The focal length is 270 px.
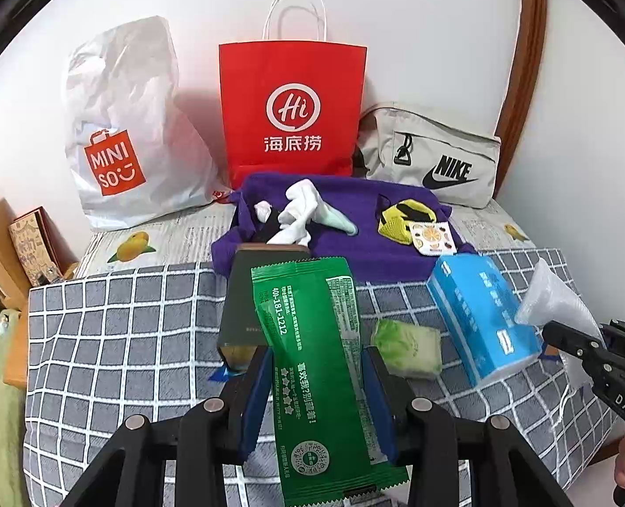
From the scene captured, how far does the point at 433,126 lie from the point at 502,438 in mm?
534

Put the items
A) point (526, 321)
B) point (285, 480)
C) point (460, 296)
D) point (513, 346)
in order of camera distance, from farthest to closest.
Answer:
1. point (460, 296)
2. point (513, 346)
3. point (526, 321)
4. point (285, 480)

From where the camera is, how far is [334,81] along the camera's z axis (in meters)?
0.367

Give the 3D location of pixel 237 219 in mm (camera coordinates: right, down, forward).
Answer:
(-104, -49, 364)

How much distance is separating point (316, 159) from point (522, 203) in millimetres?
616

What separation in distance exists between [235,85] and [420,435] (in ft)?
1.485

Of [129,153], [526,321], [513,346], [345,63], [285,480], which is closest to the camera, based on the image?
[285,480]

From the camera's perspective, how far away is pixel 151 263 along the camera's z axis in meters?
0.332

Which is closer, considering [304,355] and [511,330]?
[304,355]

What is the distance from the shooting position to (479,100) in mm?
539

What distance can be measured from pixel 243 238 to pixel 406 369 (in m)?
0.247

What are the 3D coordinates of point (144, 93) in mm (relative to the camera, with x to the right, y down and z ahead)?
(-215, -216, 256)

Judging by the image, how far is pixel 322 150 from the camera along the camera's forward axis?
451 mm

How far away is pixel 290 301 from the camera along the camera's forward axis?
134mm

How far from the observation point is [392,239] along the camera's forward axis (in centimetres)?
39.4

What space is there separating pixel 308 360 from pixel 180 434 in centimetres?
7.0

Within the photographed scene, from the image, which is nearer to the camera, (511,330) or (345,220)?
(511,330)

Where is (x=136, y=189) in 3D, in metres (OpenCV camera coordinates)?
(-0.258, -0.102, 0.329)

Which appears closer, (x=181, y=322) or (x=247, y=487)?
(x=247, y=487)

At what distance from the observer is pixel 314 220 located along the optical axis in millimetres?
372

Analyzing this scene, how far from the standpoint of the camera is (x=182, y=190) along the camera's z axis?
0.385 metres

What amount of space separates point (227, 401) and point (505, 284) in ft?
1.084

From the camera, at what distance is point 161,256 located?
1.128ft
